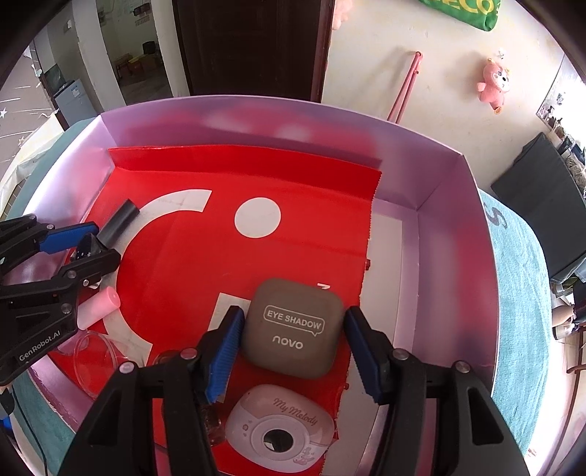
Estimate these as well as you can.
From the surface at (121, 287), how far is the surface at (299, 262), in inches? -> 5.1 in.
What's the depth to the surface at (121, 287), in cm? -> 12.7 cm.
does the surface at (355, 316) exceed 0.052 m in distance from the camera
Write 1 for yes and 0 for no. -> 1
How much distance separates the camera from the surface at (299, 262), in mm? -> 138 mm.
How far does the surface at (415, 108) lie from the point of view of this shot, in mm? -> 773 mm.
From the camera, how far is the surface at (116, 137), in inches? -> 5.9 in.
